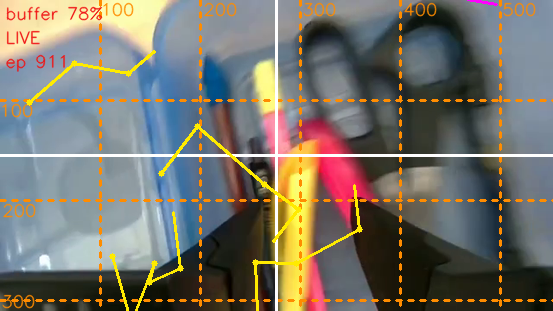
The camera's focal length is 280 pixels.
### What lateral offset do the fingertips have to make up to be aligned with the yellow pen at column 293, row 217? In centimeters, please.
Left: 0.5 cm

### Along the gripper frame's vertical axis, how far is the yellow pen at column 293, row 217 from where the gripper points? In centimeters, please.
Down: 0.1 cm

